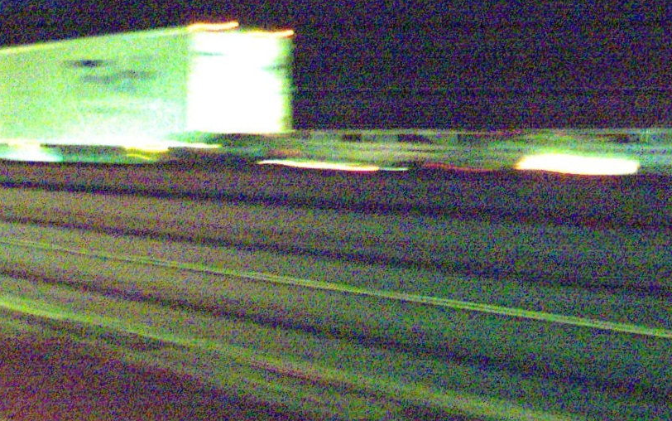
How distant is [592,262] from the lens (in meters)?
2.84

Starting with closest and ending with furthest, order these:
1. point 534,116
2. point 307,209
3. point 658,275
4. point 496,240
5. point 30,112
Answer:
point 658,275
point 496,240
point 307,209
point 30,112
point 534,116

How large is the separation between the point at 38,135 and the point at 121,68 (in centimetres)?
420

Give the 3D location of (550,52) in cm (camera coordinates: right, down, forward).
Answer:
(2008, -1462, 7946)

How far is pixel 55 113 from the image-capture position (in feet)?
76.0

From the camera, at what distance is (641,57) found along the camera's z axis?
76.8m

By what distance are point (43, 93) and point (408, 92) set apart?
5551 centimetres

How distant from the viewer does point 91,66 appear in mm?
22026

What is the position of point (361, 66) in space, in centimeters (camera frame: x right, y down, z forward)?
(198, -1137, 6696)

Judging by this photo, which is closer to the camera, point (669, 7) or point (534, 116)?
point (534, 116)

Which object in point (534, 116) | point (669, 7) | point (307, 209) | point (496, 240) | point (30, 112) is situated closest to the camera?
point (496, 240)

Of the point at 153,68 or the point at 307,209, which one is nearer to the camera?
the point at 307,209

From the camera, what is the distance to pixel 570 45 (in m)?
71.1

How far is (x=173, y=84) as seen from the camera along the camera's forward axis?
2015 centimetres

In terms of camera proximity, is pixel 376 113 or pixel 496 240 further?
pixel 376 113

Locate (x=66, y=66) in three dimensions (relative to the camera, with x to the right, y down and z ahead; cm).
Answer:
(-768, -396, 2262)

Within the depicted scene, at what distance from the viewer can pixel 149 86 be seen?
20.7m

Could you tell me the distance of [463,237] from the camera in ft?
9.87

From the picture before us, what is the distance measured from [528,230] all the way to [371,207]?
1.98ft

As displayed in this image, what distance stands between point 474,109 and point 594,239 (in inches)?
2435

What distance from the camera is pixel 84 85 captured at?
22.3 meters

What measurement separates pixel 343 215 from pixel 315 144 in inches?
442

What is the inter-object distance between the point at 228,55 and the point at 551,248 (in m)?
18.0
